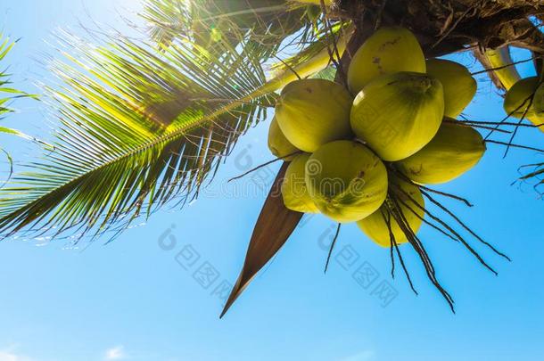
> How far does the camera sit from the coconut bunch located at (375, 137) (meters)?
1.480
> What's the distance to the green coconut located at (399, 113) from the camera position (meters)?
1.428
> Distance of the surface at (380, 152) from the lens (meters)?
1.512
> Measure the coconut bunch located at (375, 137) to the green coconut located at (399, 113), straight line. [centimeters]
8.3
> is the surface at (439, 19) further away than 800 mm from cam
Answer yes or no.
Yes.
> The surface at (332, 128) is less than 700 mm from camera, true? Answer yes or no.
No.
